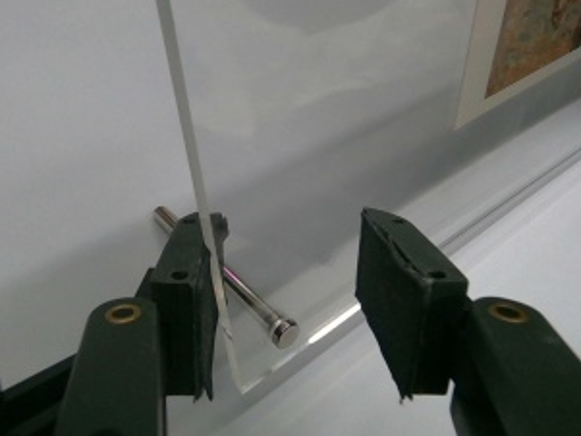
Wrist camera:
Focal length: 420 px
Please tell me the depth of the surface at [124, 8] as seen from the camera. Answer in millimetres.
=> 201 millimetres
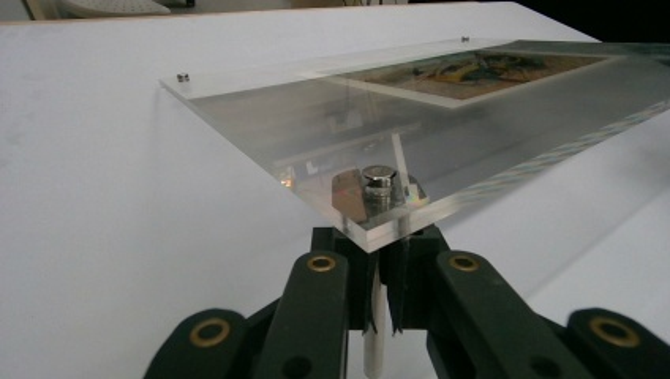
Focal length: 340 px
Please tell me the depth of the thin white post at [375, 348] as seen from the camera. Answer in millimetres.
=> 89 millimetres
